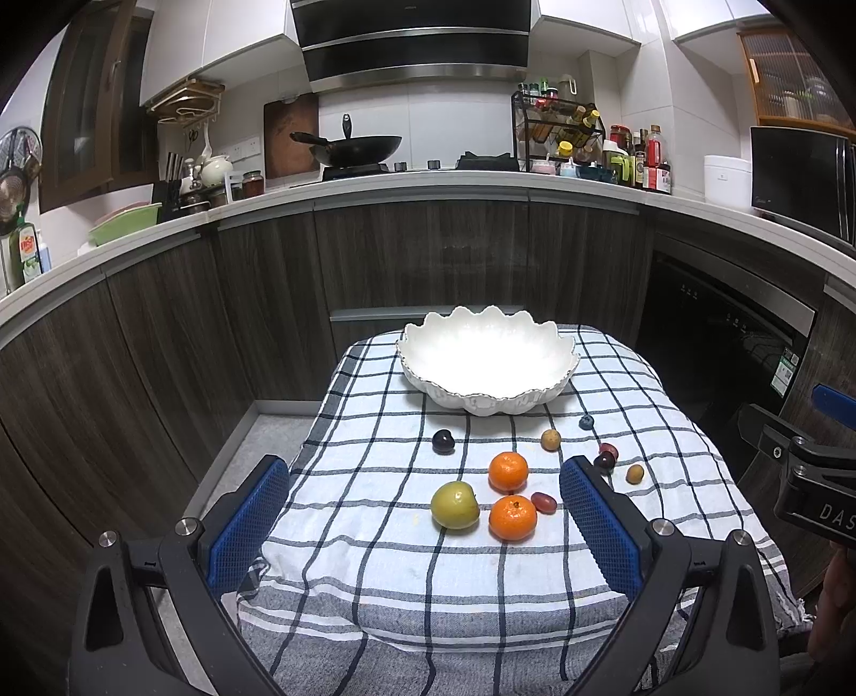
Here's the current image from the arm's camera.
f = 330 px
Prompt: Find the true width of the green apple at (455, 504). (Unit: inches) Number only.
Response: 1.7

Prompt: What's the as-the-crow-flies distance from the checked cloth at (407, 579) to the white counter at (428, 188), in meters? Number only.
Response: 0.836

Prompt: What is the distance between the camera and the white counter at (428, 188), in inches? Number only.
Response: 30.4

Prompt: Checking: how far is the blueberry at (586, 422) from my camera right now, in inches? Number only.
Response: 16.0

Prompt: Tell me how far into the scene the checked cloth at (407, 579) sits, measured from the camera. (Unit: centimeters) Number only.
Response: 25.1

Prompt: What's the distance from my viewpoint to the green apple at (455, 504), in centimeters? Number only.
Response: 28.2

